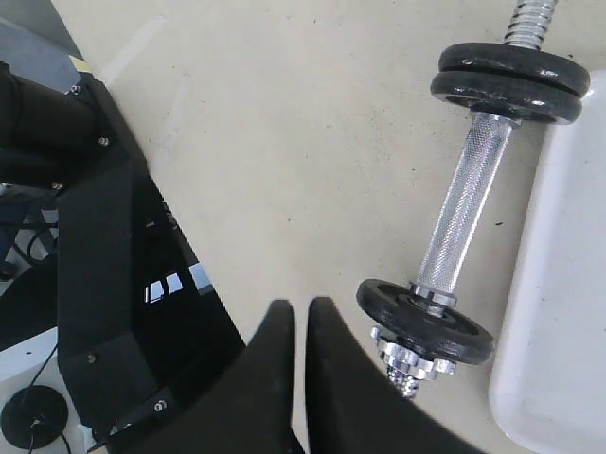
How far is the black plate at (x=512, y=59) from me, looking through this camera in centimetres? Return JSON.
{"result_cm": 24.3}

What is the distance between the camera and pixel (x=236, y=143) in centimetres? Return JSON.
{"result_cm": 44.6}

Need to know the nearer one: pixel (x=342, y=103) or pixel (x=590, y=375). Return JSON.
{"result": "pixel (x=590, y=375)"}

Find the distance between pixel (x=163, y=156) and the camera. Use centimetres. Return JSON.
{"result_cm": 47.9}

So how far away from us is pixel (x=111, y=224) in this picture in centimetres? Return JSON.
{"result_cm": 48.5}

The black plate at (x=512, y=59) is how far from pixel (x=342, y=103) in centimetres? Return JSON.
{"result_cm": 18.1}

